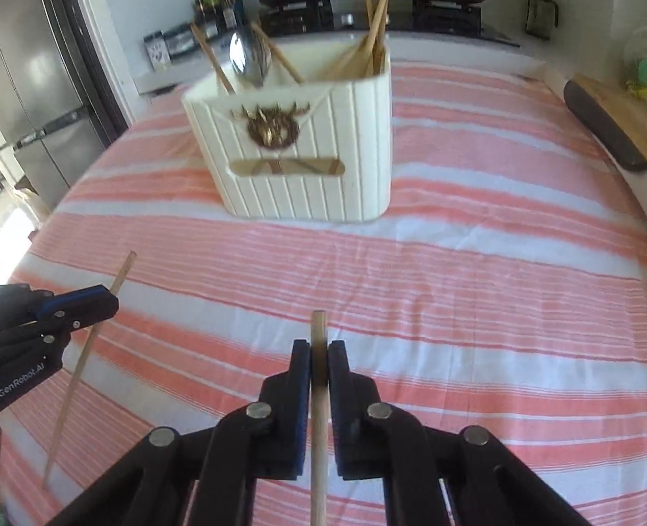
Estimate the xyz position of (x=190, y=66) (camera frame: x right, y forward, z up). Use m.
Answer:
(-0.329, 0.619, 0.494)

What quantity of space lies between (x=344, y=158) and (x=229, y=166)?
0.098 metres

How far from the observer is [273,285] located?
0.238 metres

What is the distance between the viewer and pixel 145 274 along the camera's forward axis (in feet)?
0.864

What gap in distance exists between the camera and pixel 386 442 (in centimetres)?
6.4

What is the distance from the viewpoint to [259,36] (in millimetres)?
252

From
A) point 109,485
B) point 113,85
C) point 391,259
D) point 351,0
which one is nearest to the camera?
point 109,485

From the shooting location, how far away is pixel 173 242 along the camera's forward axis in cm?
28.4

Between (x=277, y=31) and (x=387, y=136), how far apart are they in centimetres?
72.6

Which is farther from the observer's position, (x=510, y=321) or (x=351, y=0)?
(x=351, y=0)

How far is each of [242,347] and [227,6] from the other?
1.209 meters

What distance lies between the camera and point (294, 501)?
0.142m

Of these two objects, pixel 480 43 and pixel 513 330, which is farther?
pixel 480 43

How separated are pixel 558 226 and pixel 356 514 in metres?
0.290

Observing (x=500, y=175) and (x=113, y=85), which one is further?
(x=113, y=85)

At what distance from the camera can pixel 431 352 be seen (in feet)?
0.626

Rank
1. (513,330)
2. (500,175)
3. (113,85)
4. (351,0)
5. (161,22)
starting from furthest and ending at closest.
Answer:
(351,0) > (161,22) > (113,85) > (500,175) > (513,330)

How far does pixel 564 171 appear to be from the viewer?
285 mm

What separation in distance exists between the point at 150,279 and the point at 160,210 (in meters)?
0.100

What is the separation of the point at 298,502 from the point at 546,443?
158 mm

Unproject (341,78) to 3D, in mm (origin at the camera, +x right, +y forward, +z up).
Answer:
(18, 262, 176)

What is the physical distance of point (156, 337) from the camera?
0.723ft

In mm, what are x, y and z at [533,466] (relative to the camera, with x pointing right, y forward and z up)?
(131, 129, -124)
